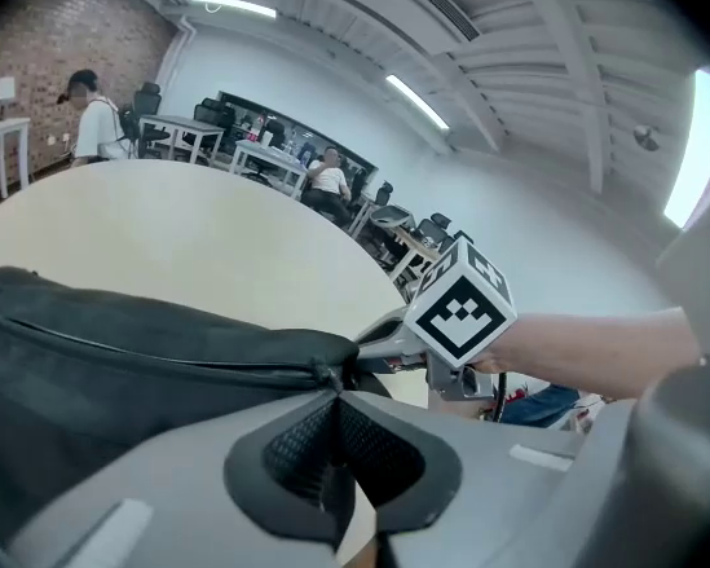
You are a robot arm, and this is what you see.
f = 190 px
Q1. does the point at <344, 137> sit further than 1.8 metres away from the lens
Answer yes or no.
A1. yes

Q2. does the point at <401, 193> sit further than 2 metres away from the lens
Answer yes or no.
A2. yes

Q3. does the point at <471, 399> sit further than 0.31 metres away from the lens
Answer yes or no.
A3. no

Q4. does the point at <502, 203> sit further than 2 metres away from the lens
Answer yes or no.
A4. yes

Q5. does the point at <355, 157> sit further than 6 metres away from the lens
Answer yes or no.
A5. no

Q6. does the point at <515, 291> sit further than 3.4 metres away from the lens
Answer yes or no.
A6. no

Q7. Estimate depth: the point at <497, 155>. Use metres. Tell me briefly.
A7. From the viewpoint of this photo, the point at <497, 155> is 2.57 metres away.

